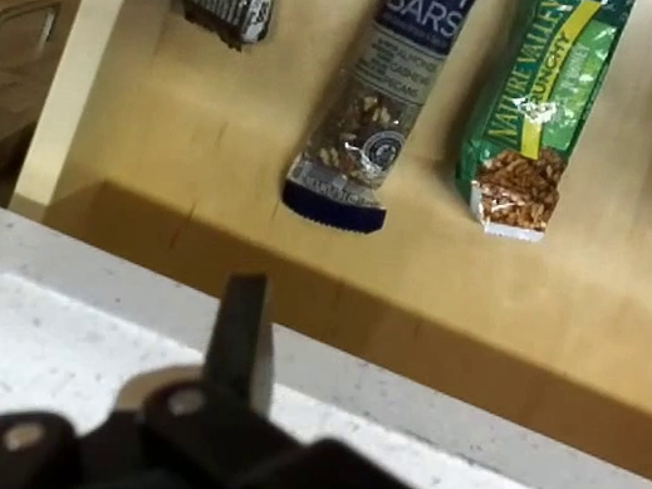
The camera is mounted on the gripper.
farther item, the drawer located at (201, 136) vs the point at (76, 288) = The drawer located at (201, 136)
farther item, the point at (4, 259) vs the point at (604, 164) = The point at (604, 164)
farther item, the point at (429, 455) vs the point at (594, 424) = The point at (594, 424)
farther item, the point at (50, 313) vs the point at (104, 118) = The point at (104, 118)
